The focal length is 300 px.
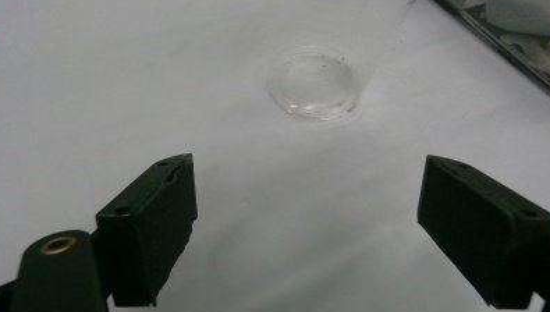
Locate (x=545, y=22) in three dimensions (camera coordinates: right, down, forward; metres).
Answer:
(0.142, -0.070, 0.156)

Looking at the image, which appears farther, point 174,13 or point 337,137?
point 174,13

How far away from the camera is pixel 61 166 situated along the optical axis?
0.130 meters

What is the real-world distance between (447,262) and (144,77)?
6.48 inches

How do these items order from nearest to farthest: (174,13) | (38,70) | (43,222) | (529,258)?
(529,258)
(43,222)
(38,70)
(174,13)

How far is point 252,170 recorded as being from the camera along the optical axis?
0.440ft

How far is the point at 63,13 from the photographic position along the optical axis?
18.0 cm

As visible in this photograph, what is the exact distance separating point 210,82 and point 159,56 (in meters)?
0.035

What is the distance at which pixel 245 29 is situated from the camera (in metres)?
0.182

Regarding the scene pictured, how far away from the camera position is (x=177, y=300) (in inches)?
4.18

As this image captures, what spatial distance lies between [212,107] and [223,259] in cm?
7.4

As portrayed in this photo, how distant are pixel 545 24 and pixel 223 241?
196 millimetres

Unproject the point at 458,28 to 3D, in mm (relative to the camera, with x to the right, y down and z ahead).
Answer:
(121, -84, 195)

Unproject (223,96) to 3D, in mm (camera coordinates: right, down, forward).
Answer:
(-26, -30, 154)

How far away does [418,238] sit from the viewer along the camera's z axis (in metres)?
0.122

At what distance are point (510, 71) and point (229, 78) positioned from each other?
0.543ft

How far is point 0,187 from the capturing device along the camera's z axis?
124 millimetres

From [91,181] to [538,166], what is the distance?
0.673 ft

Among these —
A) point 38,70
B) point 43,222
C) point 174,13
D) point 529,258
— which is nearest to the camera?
point 529,258

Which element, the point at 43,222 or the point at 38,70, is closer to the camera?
the point at 43,222

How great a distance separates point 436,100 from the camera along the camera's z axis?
0.162m

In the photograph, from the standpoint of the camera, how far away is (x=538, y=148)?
0.149 metres

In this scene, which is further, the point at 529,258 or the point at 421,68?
the point at 421,68
